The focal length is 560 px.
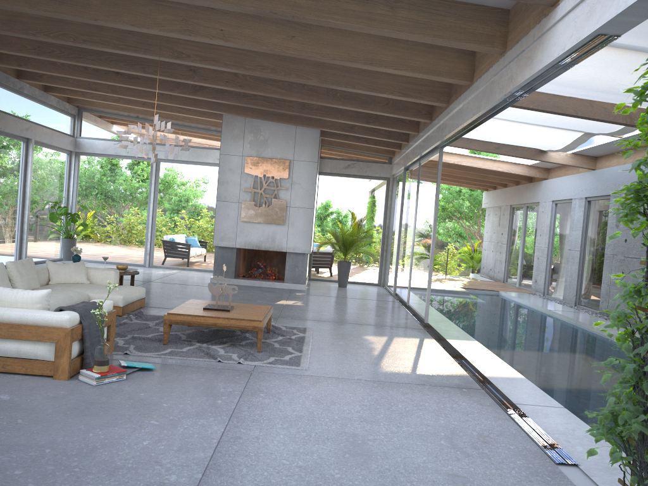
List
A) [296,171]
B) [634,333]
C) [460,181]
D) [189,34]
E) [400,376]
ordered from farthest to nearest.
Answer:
1. [460,181]
2. [296,171]
3. [189,34]
4. [400,376]
5. [634,333]

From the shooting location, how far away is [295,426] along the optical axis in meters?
3.87

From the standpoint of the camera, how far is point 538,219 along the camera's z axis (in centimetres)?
1532

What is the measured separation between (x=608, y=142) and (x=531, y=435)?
8.56 metres

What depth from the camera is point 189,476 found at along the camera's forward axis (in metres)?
3.02

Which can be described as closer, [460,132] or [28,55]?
[460,132]

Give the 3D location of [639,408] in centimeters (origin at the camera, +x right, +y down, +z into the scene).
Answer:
(143, 75, 254)

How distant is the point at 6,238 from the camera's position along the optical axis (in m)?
11.3

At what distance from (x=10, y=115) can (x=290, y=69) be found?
21.7ft

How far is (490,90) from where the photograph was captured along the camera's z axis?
565 cm

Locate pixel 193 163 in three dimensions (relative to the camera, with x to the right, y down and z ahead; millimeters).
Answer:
(-3201, -1946, 13749)

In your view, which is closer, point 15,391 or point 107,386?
point 15,391

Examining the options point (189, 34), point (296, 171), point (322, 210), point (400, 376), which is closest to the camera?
point (400, 376)

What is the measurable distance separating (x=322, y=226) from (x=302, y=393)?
935 centimetres

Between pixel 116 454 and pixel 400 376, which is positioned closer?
pixel 116 454

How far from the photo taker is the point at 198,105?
36.1ft

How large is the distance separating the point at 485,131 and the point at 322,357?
22.4 ft

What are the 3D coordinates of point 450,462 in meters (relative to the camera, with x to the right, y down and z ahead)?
(0.79, 1.36, 3.49)

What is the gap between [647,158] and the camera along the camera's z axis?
251 centimetres

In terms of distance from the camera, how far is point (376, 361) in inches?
236

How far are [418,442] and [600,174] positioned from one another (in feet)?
33.4

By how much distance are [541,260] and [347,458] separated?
12.8m

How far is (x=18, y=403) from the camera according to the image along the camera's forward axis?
389 centimetres
